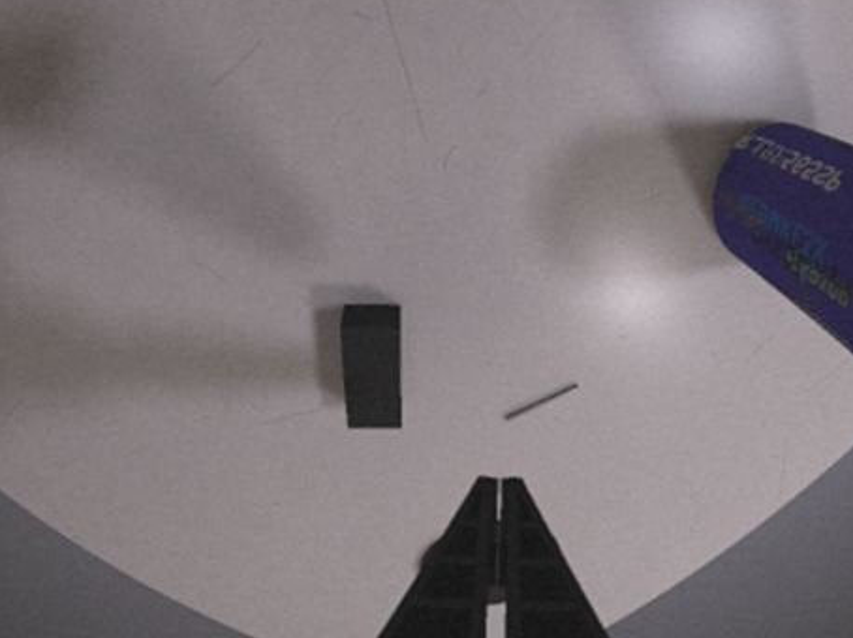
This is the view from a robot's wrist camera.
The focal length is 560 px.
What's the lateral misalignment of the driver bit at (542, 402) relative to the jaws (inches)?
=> right 0.7 inches
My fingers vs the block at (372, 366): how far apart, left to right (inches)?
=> left 2.0 inches
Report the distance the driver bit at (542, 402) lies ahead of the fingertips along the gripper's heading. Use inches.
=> about 3.7 inches
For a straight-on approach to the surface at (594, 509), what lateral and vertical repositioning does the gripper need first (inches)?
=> right 2.0 inches / down 4.0 inches
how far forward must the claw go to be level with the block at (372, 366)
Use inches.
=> about 2.4 inches
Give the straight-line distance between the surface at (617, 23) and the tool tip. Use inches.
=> about 6.6 inches
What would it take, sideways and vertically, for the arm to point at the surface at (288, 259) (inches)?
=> left 3.3 inches / up 2.2 inches
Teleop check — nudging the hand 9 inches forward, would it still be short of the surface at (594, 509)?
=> no
